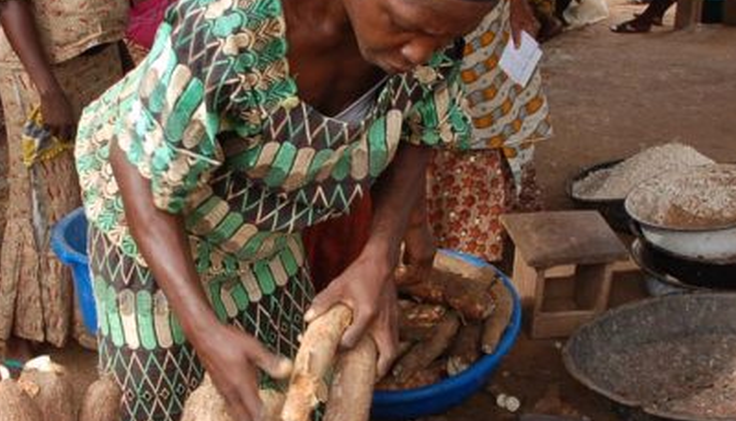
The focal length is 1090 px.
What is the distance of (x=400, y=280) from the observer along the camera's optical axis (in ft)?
11.9

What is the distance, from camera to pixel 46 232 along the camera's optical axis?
3.88 metres

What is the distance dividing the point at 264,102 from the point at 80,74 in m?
2.22

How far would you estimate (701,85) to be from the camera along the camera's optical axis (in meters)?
7.91

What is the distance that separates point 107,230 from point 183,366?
1.06 ft

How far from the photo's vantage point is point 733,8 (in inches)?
385

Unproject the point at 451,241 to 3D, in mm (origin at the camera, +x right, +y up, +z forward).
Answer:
(340, -126, 4499)

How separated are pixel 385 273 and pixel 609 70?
264 inches

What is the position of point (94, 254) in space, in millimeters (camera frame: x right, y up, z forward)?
(-555, -90, 2186)

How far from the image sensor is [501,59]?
404 centimetres

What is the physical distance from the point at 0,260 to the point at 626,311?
7.85ft

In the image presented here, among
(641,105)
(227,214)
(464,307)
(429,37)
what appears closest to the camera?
(429,37)

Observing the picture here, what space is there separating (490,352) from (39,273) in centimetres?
166

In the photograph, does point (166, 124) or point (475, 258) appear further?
point (475, 258)

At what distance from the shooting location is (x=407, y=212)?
7.15ft

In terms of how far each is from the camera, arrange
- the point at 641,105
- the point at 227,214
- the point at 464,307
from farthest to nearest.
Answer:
the point at 641,105, the point at 464,307, the point at 227,214

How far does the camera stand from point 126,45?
14.2 ft

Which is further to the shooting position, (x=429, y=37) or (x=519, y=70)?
(x=519, y=70)

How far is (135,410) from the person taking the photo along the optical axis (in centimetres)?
219

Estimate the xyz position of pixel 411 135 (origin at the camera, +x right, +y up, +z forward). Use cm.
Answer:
(9, 15, 218)

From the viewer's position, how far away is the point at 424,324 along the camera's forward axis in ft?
11.8

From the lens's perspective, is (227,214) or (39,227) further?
(39,227)

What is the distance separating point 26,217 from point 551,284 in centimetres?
205
